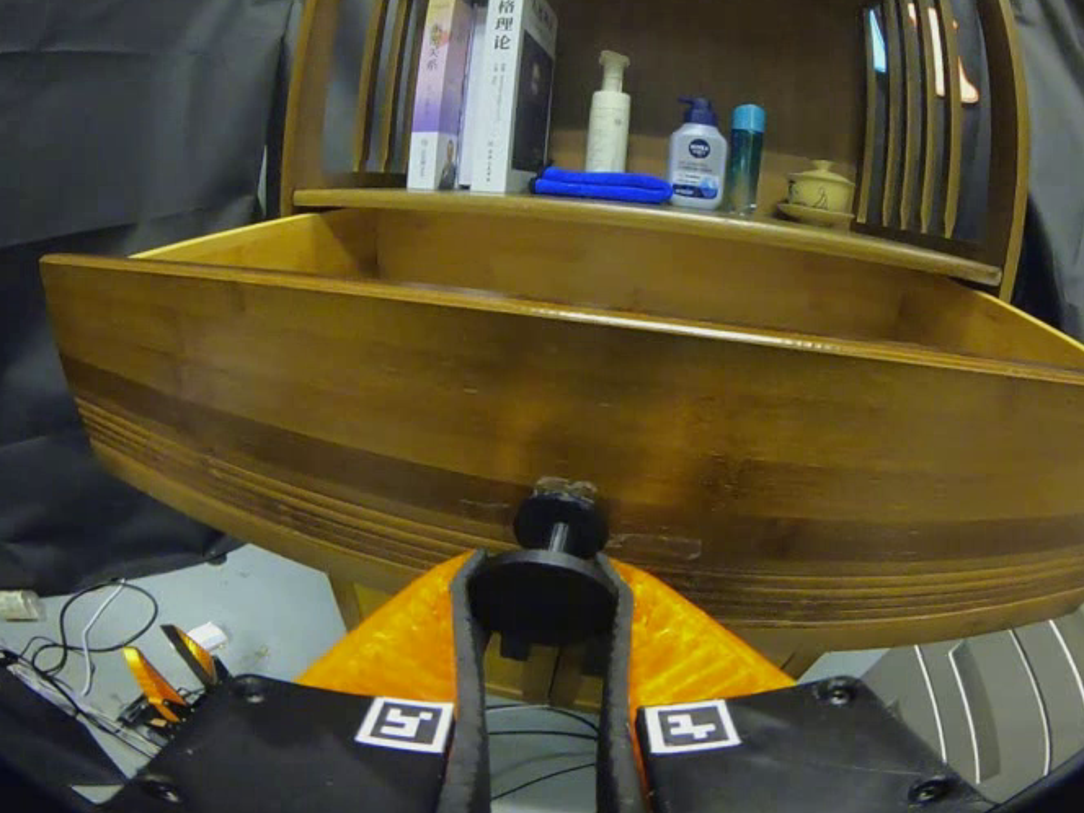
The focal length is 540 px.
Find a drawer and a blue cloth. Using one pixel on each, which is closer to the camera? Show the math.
Drawer: at (624, 444), depth ≈ 14.4 cm
Blue cloth: at (603, 185), depth ≈ 50.2 cm
Comparison: 14.4 < 50.2
Answer: drawer
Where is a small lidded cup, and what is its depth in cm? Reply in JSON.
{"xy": [818, 190], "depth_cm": 51.7}
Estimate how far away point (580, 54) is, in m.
0.603
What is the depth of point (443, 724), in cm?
6.2
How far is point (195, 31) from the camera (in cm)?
59.3
